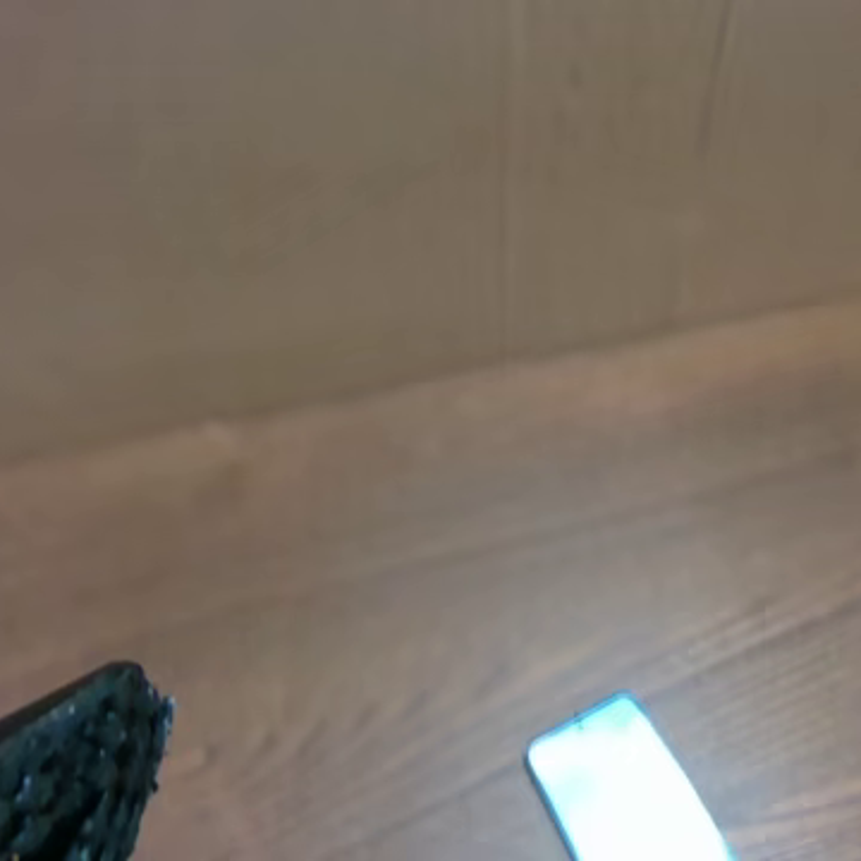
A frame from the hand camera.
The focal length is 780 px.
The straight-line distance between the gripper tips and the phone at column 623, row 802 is 39.2 cm.
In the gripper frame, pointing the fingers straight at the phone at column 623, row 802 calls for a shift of 5.0 cm right and 31.1 cm down.
